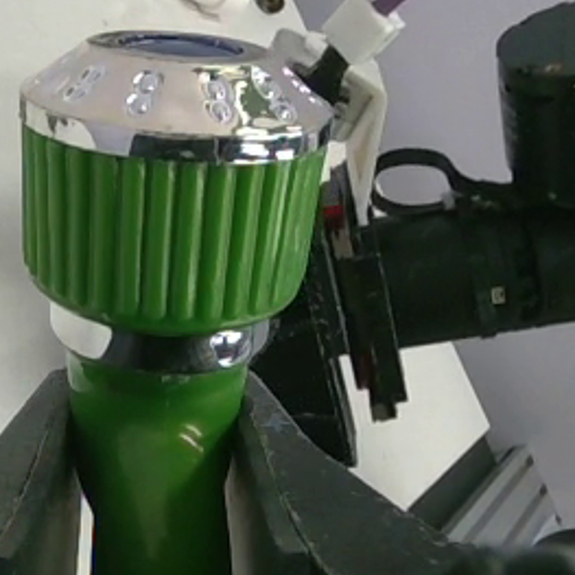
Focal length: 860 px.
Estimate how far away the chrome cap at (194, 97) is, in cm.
10.4
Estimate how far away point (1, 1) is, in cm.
49.6
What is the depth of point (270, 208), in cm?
10.1
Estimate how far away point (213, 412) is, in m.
0.115
